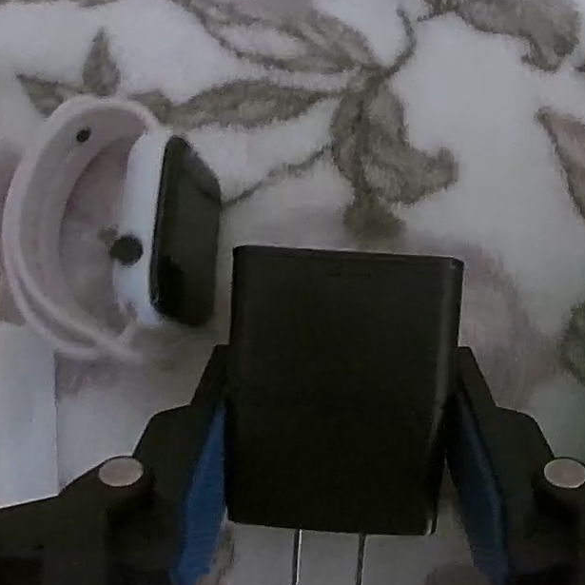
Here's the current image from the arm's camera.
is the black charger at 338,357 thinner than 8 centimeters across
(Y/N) Y.
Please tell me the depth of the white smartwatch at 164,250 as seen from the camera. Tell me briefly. The z-distance from the camera to the white smartwatch at 164,250 is 10.6 centimeters.
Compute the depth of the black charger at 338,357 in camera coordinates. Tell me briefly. The distance from the camera to the black charger at 338,357 is 9.8 centimeters.
